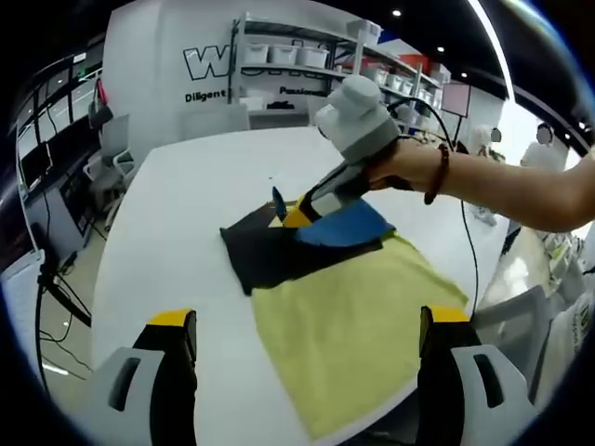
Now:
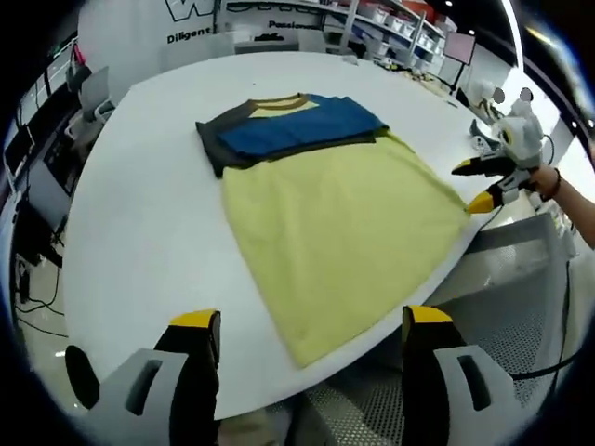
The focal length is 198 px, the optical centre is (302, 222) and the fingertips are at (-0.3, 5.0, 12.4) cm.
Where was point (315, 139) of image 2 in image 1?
[331, 254]
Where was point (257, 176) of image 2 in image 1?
[281, 295]
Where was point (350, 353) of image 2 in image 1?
[353, 428]
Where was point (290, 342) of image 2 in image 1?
[307, 423]
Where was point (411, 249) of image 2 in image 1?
[409, 348]
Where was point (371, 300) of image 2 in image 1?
[373, 391]
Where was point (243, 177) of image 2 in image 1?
[269, 294]
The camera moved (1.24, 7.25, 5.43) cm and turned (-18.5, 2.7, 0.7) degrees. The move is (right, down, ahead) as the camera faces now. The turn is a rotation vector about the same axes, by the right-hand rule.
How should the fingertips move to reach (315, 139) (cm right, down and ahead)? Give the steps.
Match in image 1: (331, 254)
Lens distortion: too large to triangulate
Depth ≈ 29.0 cm
Right of the camera ≈ 2.1 cm
Down from the camera ≈ -13.0 cm
Offset = (right, down, depth) - fingertips = (2.1, -13.0, 29.0) - (-0.3, 5.0, 12.4) = (2.4, -18.0, 16.6) cm
Between the fingers? no
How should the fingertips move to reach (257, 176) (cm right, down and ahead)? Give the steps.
Match in image 1: (281, 295)
Lens distortion: too large to triangulate
Depth ≈ 23.9 cm
Right of the camera ≈ -5.7 cm
Down from the camera ≈ -5.9 cm
Offset = (right, down, depth) - fingertips = (-5.7, -5.9, 23.9) - (-0.3, 5.0, 12.4) = (-5.4, -10.9, 11.5) cm
Between the fingers? no
